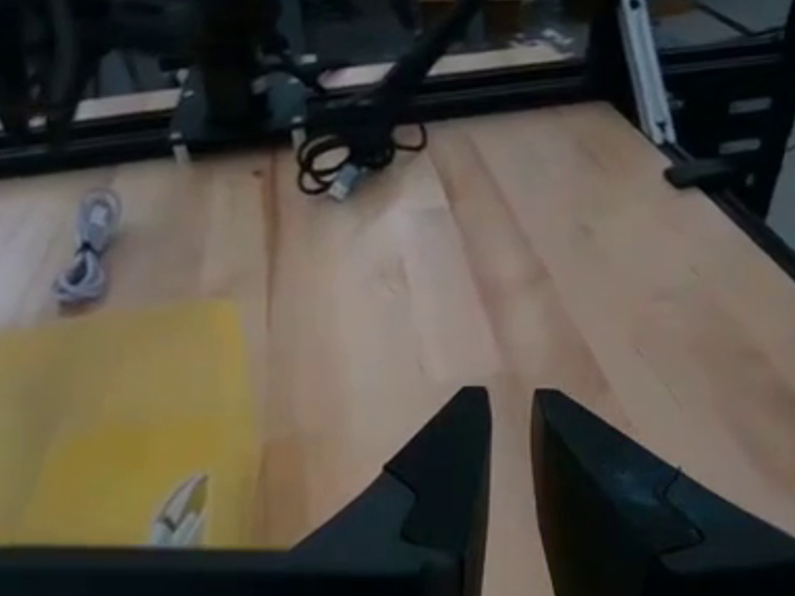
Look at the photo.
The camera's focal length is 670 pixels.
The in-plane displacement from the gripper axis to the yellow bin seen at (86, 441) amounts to 0.208 metres to the left and 0.130 metres down.
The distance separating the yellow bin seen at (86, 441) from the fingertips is 0.324 metres.
